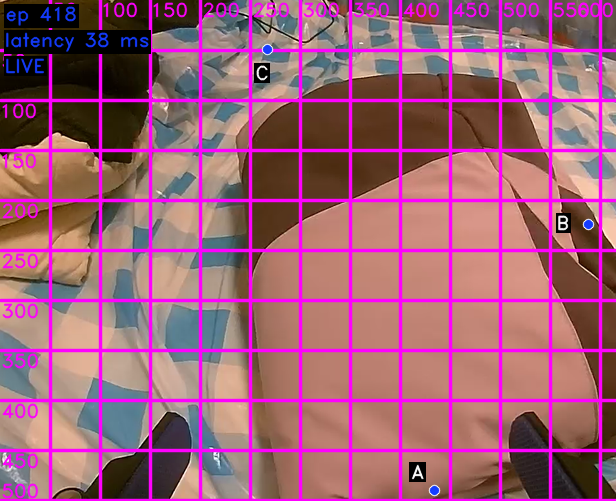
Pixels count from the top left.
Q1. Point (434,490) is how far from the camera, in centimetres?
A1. roughly 16.5 cm

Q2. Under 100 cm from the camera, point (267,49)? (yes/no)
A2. yes

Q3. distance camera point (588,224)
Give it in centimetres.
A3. roughly 27.4 cm

